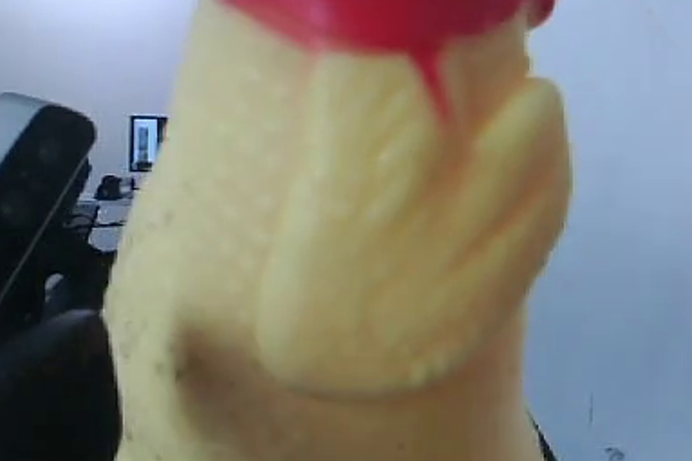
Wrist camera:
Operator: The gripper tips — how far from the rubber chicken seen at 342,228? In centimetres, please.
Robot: About 3.9 cm straight-line.
